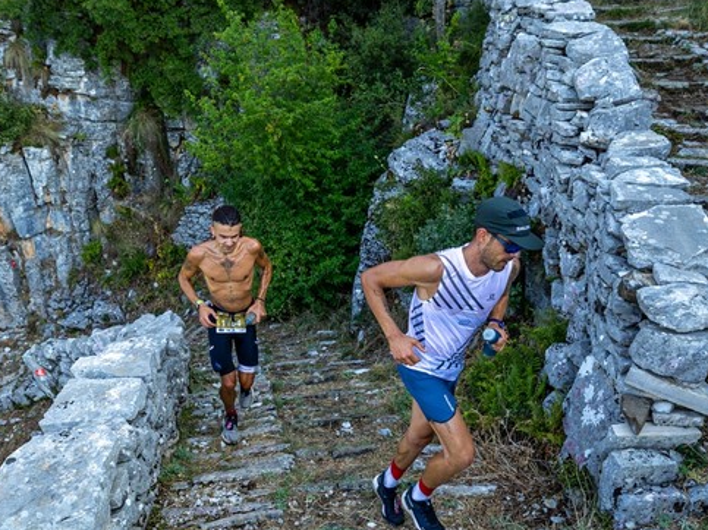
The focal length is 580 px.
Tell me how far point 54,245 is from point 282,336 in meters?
5.82

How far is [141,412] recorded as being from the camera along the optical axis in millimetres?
4352

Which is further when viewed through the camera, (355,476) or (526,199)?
(526,199)

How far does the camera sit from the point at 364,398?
594 centimetres

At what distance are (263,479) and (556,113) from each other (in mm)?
4138

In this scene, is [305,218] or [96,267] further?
[96,267]

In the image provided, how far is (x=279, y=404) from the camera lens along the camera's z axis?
5969 mm

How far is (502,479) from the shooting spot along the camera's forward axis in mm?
4345

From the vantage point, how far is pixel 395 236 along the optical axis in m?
7.55

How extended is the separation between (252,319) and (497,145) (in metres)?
3.77

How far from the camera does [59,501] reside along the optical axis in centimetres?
325

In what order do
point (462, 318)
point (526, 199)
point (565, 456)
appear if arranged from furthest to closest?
point (526, 199)
point (565, 456)
point (462, 318)

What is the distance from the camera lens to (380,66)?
1073 cm

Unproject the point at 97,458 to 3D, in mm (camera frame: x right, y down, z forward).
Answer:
(-1648, 1259, 3581)

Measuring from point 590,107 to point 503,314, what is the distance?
2679 millimetres

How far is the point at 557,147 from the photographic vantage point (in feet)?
18.1

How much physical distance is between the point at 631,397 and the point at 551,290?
5.81 feet

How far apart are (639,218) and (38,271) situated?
1111cm

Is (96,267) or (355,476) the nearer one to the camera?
(355,476)

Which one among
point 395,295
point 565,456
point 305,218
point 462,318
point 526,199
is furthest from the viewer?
point 305,218

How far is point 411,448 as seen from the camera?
3.79m

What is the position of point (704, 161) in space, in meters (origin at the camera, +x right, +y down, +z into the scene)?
(3.42, -0.97, 5.93)

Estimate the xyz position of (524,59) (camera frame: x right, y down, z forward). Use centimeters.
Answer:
(185, -221, 669)
